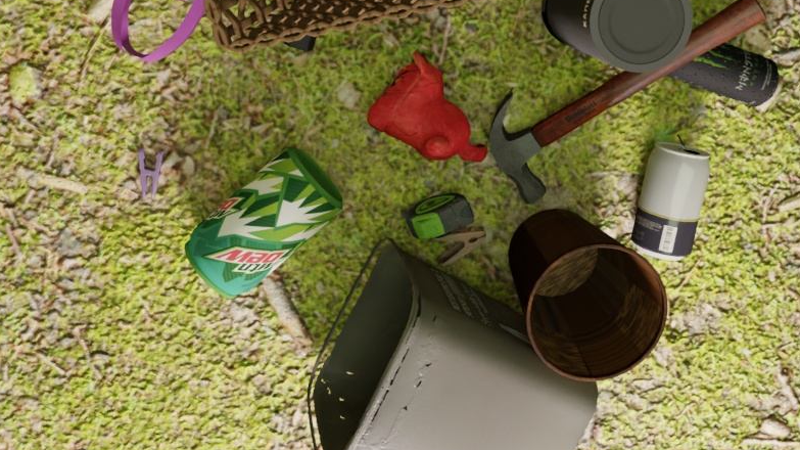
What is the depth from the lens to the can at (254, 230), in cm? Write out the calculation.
Edge pixels: (201, 277), (323, 169)
Actual size across the view ≈ 16.0 cm
Size in the image = √((323 − 201)² + (277 − 169)²) = 163 px
Focal length ≈ 940 px
Distance from the camera = focal length × actual size ÷ size in the image = 940 × 16.0 ÷ 163 = 92.3 cm
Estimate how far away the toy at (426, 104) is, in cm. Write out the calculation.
Edge pixels: (390, 85), (483, 160)
Actual size across the view ≈ 11.9 cm
Size in the image = √((483 − 390)² + (160 − 85)²) = 119 px
Distance from the camera = focal length × actual size ÷ size in the image = 940 × 11.9 ÷ 119 = 94.0 cm
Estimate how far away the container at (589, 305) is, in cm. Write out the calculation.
Edge pixels: (575, 212), (576, 380)
Actual size across the view ≈ 16.6 cm
Size in the image = √((576 − 575)² + (380 − 212)²) = 168 px
Distance from the camera = focal length × actual size ÷ size in the image = 940 × 16.6 ÷ 168 = 92.9 cm
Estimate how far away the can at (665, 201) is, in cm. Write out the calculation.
Edge pixels: (683, 144), (657, 258)
Actual size across the view ≈ 12.3 cm
Size in the image = √((683 − 657)² + (258 − 144)²) = 117 px
Distance from the camera = focal length × actual size ÷ size in the image = 940 × 12.3 ÷ 117 = 98.8 cm
